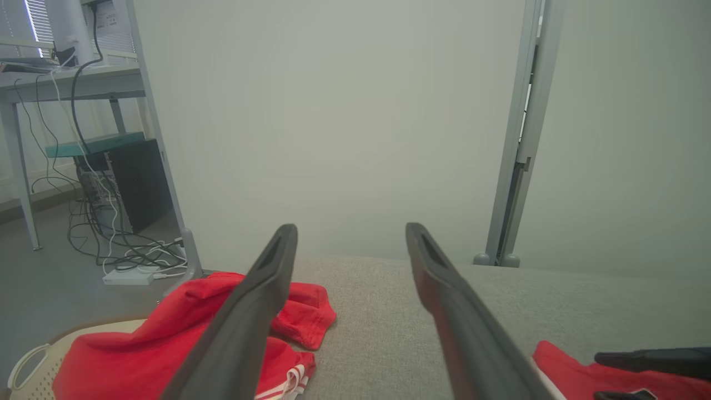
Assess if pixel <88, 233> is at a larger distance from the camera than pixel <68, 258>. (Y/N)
Y
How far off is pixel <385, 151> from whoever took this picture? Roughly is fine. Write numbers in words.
sixty-nine centimetres
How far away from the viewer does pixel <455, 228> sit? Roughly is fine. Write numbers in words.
seventy-three centimetres
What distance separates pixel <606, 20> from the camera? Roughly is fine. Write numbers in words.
fifty centimetres
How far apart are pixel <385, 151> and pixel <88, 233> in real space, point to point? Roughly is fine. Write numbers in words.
one hundred seventy-nine centimetres
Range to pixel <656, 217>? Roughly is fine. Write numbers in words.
sixty-one centimetres
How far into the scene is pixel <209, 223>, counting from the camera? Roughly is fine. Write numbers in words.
ninety-two centimetres
